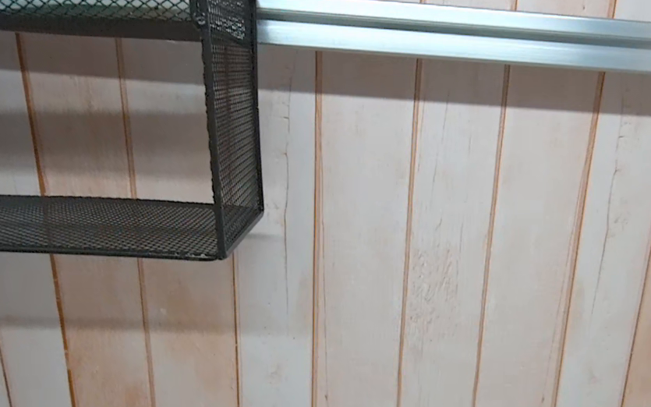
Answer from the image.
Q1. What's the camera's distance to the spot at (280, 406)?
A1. 44.5cm

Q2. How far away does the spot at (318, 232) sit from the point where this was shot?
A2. 41.7cm

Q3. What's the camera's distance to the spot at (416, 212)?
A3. 40.6cm

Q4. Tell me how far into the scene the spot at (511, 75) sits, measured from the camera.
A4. 38.4cm

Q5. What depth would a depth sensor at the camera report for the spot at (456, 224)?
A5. 40.4cm

